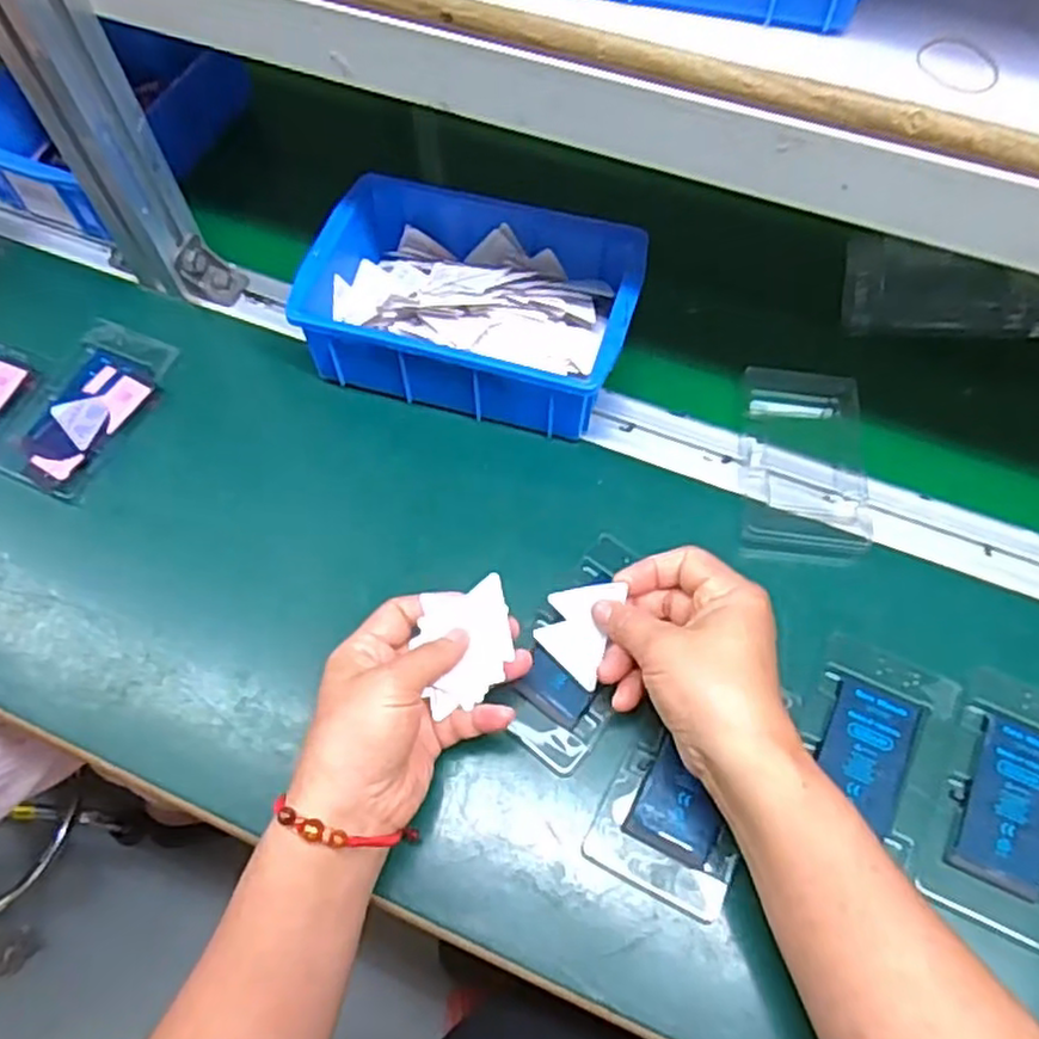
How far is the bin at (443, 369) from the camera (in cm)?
53.5
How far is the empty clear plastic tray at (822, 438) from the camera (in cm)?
50.6
